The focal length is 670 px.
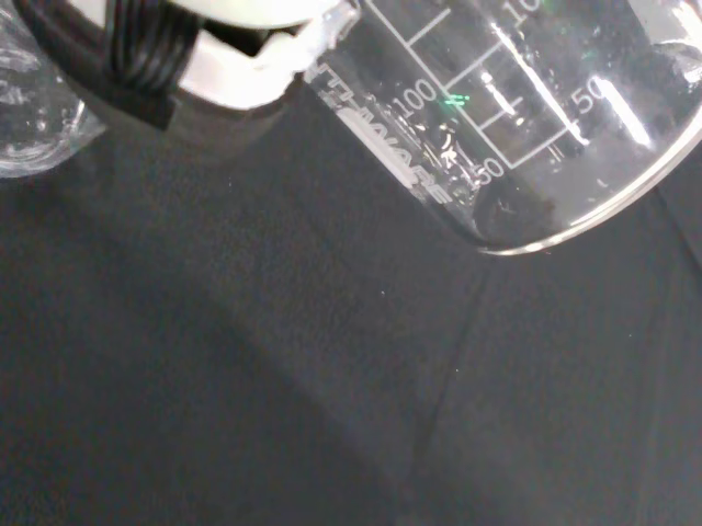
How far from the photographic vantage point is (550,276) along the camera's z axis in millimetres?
448

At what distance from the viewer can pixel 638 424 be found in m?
0.50

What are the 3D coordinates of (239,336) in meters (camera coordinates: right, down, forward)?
(-0.046, 0.029, 0.267)

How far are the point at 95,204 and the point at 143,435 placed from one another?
3.24 inches

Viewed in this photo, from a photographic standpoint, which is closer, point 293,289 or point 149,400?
point 149,400

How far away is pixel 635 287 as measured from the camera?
1.767 feet

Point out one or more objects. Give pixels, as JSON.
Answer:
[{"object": "beaker", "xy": [527, 119]}]

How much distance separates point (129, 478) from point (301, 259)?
0.12 meters

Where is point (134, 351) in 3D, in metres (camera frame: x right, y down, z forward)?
(-0.077, 0.031, 0.236)

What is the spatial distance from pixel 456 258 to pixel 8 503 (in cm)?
25.2

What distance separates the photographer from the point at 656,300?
561mm

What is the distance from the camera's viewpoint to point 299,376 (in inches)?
11.21

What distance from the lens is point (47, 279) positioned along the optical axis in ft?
0.72

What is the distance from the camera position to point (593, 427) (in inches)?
17.71

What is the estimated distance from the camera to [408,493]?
31.7cm

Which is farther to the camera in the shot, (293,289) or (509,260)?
(509,260)

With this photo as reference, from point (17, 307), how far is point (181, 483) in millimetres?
83

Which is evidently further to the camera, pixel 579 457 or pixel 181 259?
pixel 579 457
